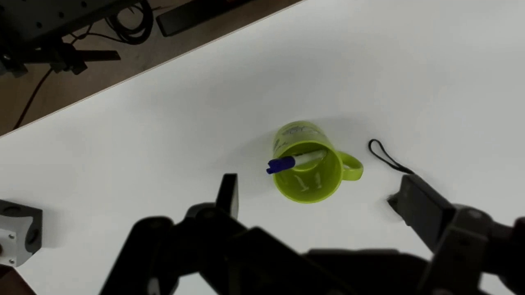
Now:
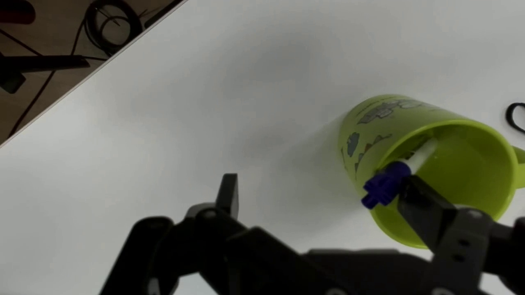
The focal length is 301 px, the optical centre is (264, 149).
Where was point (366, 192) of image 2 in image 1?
[269, 166]
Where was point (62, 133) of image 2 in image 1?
[108, 106]
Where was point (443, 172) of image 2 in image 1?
[323, 169]
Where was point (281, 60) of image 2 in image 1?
[248, 90]
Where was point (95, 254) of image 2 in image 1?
[110, 187]
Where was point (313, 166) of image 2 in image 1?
[257, 155]
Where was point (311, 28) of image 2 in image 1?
[267, 76]
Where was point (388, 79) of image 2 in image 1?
[306, 113]
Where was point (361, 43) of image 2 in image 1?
[294, 90]
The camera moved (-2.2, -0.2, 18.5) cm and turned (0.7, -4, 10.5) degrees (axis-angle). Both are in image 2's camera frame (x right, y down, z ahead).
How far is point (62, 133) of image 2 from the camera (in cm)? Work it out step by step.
Match in image 1: (108, 106)
Lens distortion: small
Without the rotation = (108, 106) rotated by (-0.7, 4, -10.5) degrees = (129, 137)
Disparity in x = 129 - 62 = 67 px
Pixels from centre = 129 - 264 = -135 px
Depth = (focal length * move right - pixels from centre * move ahead) / disparity = (301 * (-2.2) - (-135) * 18.5) / 67 = (-662.2 - (-2497.5)) / 67 = 1835.3 / 67 = 27.4 cm
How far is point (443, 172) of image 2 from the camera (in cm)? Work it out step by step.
Match in image 1: (323, 169)
Lens distortion: small
Without the rotation = (323, 169) rotated by (-0.7, 4, -10.5) degrees = (348, 160)
Disparity in x = 348 - 443 = -95 px
Pixels from centre = 348 - 264 = 84 px
Depth = (focal length * move right - pixels from centre * move ahead) / disparity = (301 * (-2.2) - 84 * 18.5) / (-95) = (-662.2 - 1554) / (-95) = -2216.2 / (-95) = 23.3 cm
